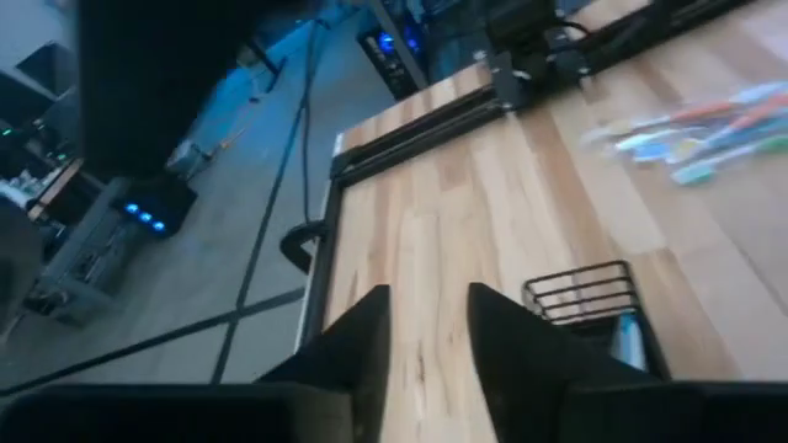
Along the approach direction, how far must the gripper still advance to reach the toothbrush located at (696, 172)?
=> 28.3 cm along the approach axis.
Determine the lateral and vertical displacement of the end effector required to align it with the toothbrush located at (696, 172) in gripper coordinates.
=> To center the toothbrush located at (696, 172) on the tool axis, the gripper moves 28.1 cm to the right and 2.8 cm down.
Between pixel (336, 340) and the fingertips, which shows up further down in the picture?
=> Pixel (336, 340) is further down in the picture.
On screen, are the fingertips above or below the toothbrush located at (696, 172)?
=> In the camera image, the fingertips are below the toothbrush located at (696, 172).
